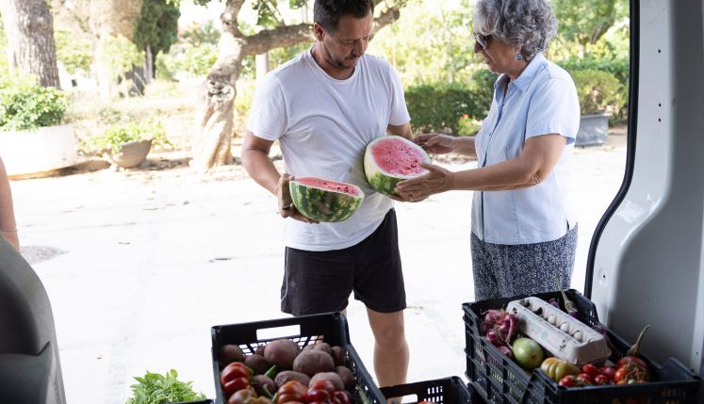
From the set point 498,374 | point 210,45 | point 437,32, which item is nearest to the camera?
point 498,374

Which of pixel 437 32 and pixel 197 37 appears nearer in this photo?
pixel 437 32

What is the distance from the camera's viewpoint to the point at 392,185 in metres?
3.36

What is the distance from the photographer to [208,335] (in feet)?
20.3

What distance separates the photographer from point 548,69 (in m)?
3.28

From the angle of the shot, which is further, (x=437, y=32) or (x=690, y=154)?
(x=437, y=32)

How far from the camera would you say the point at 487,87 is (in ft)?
54.0

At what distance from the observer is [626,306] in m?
2.66

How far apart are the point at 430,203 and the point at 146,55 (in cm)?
1357

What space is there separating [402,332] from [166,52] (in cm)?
2046

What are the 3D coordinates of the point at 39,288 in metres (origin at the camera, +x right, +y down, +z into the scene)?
(-0.94, 0.26, 2.38)

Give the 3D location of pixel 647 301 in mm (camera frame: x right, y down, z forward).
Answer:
(999, 337, 2611)

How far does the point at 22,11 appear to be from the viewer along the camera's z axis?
1567 centimetres

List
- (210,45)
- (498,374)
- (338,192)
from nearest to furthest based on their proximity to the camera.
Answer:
(498,374) < (338,192) < (210,45)

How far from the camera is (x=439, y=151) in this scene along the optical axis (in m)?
3.95

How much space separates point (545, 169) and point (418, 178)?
520mm

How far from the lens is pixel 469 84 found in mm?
16826

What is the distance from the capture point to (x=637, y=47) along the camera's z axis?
261 centimetres

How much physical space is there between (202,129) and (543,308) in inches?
499

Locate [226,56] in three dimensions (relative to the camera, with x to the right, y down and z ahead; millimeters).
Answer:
(-2312, -2680, 14497)

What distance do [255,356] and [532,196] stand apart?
1.47m

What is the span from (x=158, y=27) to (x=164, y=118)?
5.23 meters
